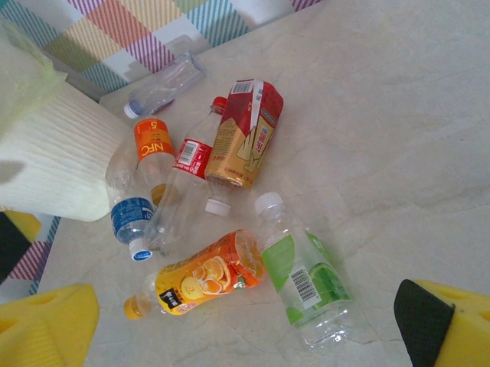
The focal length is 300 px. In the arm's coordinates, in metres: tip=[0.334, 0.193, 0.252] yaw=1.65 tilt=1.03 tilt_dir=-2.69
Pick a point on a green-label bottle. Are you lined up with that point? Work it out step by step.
Green-label bottle: pixel (306, 283)
Going straight down, the gripper lands at: (382, 321)
Offset right in the image ≈ -0.048 m
Offset up in the image ≈ 0.031 m
Image right, in the arm's axes = (cos(yaw), sin(yaw)) = (cos(1.65), sin(1.65)) = (-0.079, 0.997)
Image up, in the arm's axes = (-sin(yaw), cos(yaw)) = (-0.997, -0.079)
Move = offset right * image right + offset up * image up = -0.048 * (-0.079, 0.997) + 0.031 * (-0.997, -0.079) = (-0.027, -0.050) m
Goal = tip + move = (0.334, 0.193) + (-0.027, -0.050) = (0.307, 0.143) m
Distance to move = sqrt((-0.027)^2 + (-0.050)^2) = 0.057 m
Lined up (within 0.02 m)? 0.057 >= 0.02, so no
